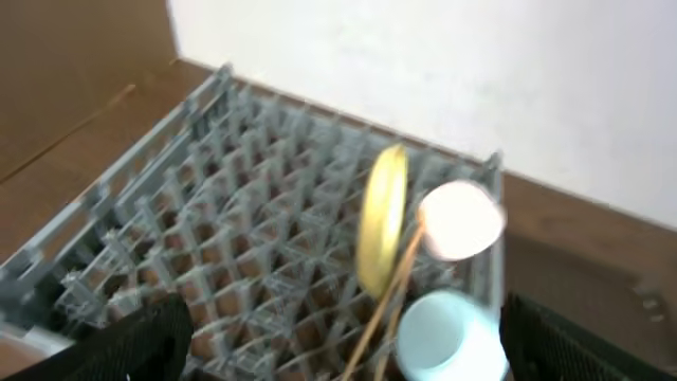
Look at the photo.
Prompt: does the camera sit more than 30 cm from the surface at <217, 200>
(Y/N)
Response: Y

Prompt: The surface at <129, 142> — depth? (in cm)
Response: Roughly 58.0 cm.

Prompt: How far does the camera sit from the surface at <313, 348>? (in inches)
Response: Approximately 16.1 in.

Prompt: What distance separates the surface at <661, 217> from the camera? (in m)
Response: The surface at <661, 217> sits about 0.637 m away.

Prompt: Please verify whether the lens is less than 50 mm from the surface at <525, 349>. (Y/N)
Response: N

